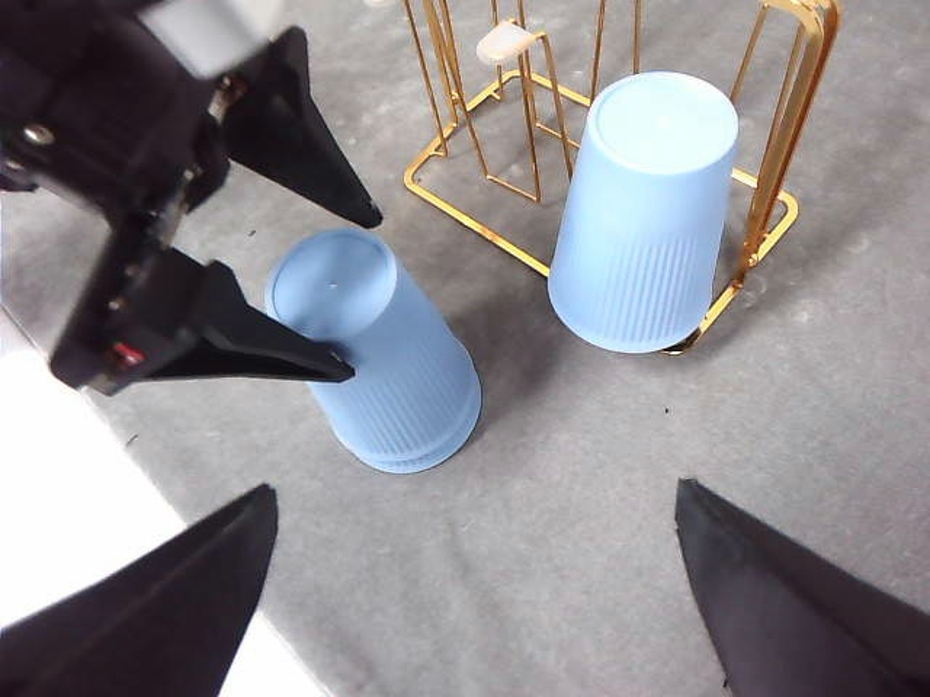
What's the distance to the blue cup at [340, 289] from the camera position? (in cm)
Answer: 26.3 centimetres
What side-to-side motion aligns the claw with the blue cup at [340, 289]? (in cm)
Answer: 5.5 centimetres to the left
